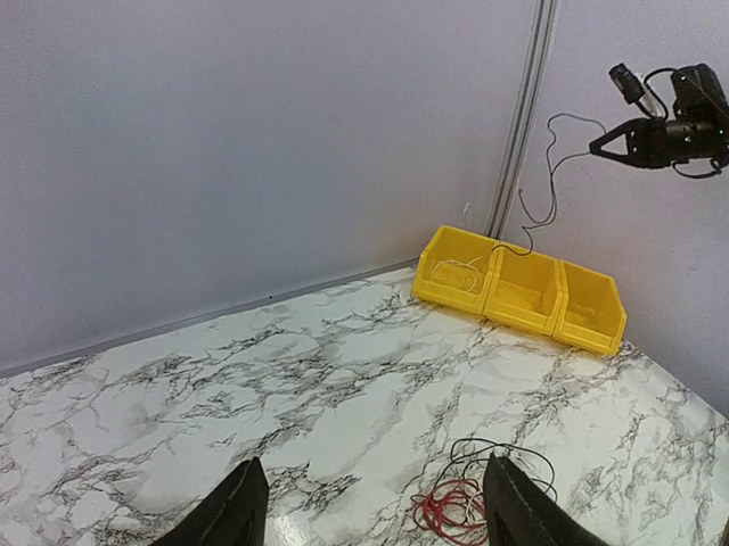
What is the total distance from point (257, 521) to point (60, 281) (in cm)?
50.9

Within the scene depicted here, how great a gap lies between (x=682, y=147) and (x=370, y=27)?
461mm

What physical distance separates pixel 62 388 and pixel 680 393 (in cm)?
95.8

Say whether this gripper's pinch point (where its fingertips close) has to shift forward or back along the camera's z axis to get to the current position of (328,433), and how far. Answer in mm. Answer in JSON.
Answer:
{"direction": "forward", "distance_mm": 319}

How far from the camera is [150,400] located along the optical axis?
1.338 feet

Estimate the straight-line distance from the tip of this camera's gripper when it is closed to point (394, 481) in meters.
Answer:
0.320

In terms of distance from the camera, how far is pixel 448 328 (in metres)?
0.596

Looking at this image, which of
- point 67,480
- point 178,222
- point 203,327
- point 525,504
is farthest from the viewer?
point 203,327

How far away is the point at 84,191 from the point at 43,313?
191mm

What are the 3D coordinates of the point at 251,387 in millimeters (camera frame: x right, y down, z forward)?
(-151, 133, 453)

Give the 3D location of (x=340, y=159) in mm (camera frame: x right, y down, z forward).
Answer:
(-49, -186, 571)

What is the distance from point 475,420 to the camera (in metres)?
0.448

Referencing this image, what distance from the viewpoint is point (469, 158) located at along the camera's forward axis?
0.733 m

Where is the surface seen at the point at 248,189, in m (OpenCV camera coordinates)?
(-0.172, -0.128, 0.512)

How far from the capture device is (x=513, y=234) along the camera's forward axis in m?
0.867

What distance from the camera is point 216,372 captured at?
46.5 cm

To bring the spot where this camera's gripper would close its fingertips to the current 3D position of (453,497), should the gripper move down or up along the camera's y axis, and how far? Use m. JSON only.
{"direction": "down", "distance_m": 0.175}

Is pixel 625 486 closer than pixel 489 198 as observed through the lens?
Yes

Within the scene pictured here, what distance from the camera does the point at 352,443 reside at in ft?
1.332

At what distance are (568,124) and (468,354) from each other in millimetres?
513

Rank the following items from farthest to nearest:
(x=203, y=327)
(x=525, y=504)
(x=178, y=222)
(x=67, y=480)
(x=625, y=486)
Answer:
(x=203, y=327) > (x=178, y=222) > (x=625, y=486) > (x=67, y=480) > (x=525, y=504)

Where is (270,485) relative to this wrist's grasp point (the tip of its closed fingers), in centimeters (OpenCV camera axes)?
(-10.5, 15.7, 25.5)

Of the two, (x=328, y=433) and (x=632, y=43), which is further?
(x=632, y=43)

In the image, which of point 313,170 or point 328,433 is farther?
point 313,170

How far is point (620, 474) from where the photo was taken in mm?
375

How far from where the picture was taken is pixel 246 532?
0.257 ft

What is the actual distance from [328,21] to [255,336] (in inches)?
17.89
